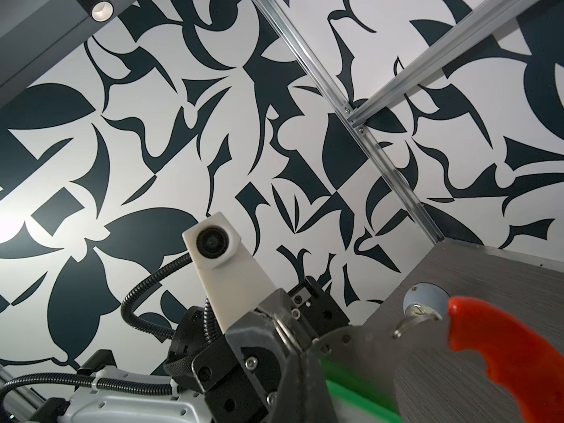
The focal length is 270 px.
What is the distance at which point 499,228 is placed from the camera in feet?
1.775

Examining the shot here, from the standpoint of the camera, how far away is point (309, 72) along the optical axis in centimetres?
72.7

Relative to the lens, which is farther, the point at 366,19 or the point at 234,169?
the point at 234,169

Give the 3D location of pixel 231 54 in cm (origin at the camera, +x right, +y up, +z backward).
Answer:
(-12.6, 37.6, -70.9)

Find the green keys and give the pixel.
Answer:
(358, 412)

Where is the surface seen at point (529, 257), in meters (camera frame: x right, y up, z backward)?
(0.502, -0.087, -0.504)

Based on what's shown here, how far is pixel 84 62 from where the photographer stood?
67.1cm

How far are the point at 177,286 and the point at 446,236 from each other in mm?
752

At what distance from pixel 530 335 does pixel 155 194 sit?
739 mm

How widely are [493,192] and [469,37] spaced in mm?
301

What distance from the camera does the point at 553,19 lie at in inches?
10.45

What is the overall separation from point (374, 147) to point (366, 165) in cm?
5.2

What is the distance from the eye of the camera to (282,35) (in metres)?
0.716

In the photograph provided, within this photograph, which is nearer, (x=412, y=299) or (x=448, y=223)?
(x=412, y=299)

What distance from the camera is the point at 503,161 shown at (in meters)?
0.431

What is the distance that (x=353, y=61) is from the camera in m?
0.587

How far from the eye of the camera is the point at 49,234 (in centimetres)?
68.3

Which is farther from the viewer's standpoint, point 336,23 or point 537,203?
point 336,23
